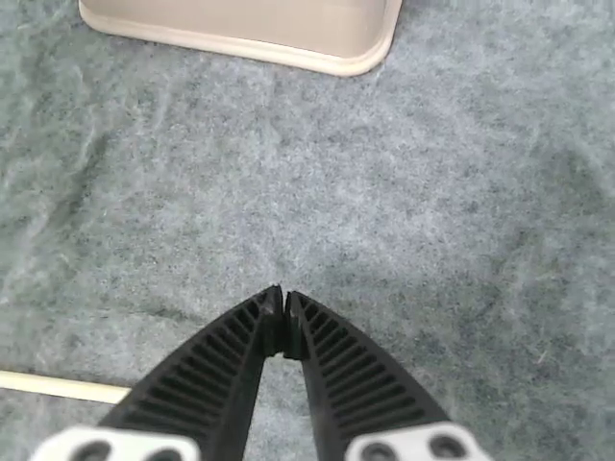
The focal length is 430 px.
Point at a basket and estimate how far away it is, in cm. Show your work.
Location: (250, 29)
Edge pixels: (131, 37), (392, 37)
Size in pixels = 392 − 131 = 261 px
Real size ≈ 11.6 cm
Depth = focal length × real size / size in pixels = 430 × 11.6 / 261 = 19.1 cm
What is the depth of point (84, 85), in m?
0.191
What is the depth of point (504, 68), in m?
0.177
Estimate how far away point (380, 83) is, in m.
0.180
